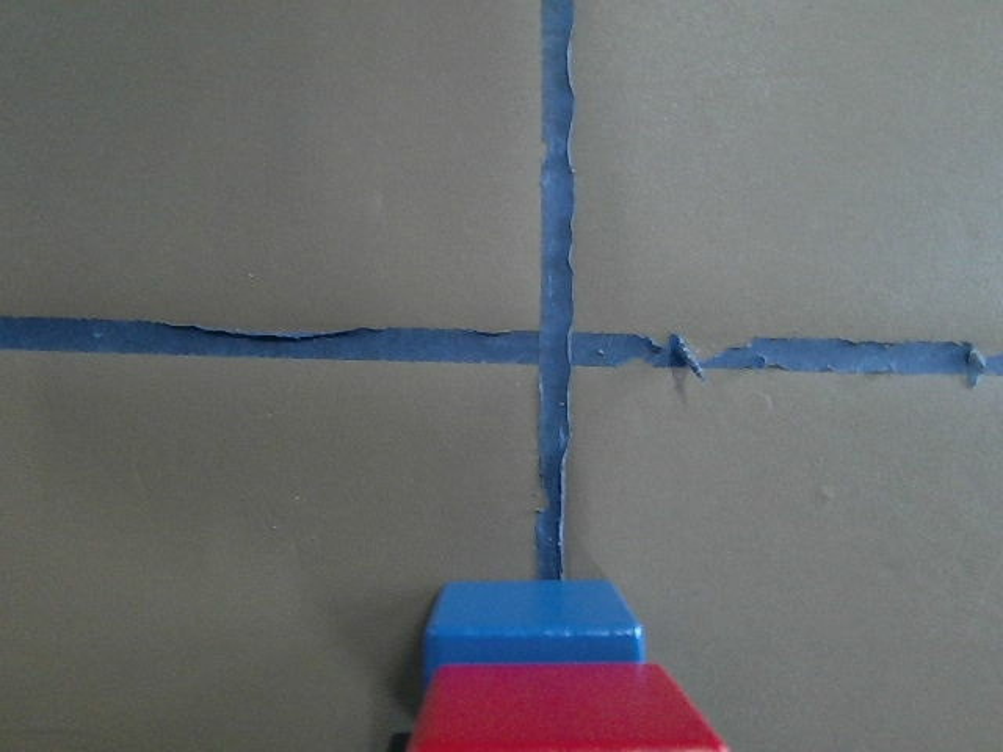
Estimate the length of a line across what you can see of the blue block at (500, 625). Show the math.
Physical size ≈ 4.9 cm
Edges: (425, 633), (631, 614)
Apparent size = √((631 - 425)² + (633 - 614)²) = 207 px
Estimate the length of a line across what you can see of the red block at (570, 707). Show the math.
Physical size ≈ 5.0 cm
Edges: (423, 707), (695, 707)
Apparent size = 695 - 423 = 272 px
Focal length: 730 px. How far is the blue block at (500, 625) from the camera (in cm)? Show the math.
Depth = focal length · physical size / apparent size = 730 · 4.9 / 207 = 17.3 cm
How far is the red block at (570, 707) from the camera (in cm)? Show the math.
Depth = focal length · physical size / apparent size = 730 · 5.0 / 272 = 13.4 cm
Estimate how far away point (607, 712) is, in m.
0.13
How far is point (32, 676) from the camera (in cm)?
20.7
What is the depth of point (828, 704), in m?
0.21
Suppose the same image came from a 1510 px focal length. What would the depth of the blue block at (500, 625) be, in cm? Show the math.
Depth = focal length · physical size / apparent size = 1510 · 4.9 / 207 = 35.7 cm
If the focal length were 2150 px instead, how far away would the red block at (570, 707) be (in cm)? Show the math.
Depth = focal length · physical size / apparent size = 2150 · 5.0 / 272 = 39.5 cm
